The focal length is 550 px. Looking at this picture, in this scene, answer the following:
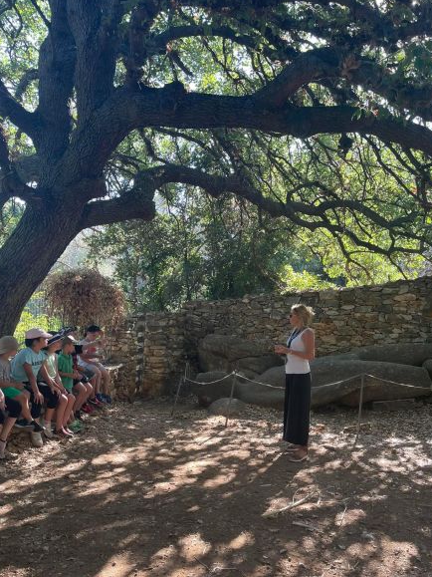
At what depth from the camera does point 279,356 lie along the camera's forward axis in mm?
11244

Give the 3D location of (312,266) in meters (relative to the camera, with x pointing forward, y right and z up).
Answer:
(28.19, 4.95, 1.13)

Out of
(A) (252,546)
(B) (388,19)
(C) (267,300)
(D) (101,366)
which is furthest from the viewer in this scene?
(C) (267,300)

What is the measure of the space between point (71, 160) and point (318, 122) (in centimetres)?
347

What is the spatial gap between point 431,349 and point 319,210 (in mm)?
3210

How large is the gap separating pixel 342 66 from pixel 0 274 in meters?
5.12

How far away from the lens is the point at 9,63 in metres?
12.3

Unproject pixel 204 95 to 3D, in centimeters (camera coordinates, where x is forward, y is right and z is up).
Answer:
(745, -15, 262)

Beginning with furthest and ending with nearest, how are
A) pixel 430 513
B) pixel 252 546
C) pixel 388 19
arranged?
pixel 388 19 > pixel 430 513 > pixel 252 546

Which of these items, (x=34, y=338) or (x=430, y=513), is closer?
(x=430, y=513)

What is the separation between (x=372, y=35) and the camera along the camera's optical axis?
5.98 m

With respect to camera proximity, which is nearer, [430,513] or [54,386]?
[430,513]

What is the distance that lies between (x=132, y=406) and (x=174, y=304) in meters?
4.92

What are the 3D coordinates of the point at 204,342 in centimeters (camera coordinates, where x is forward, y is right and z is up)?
(1198, -25, -117)

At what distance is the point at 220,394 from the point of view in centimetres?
1012

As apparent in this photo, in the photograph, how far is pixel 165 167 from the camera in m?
9.03

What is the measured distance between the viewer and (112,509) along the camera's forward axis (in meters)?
4.19

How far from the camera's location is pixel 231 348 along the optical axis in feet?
37.6

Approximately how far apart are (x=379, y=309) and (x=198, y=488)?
23.6 ft

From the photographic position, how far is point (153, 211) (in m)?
8.47

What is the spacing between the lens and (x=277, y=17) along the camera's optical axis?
261 inches

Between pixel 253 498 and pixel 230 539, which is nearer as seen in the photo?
pixel 230 539

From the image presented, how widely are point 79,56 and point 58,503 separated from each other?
6.28m
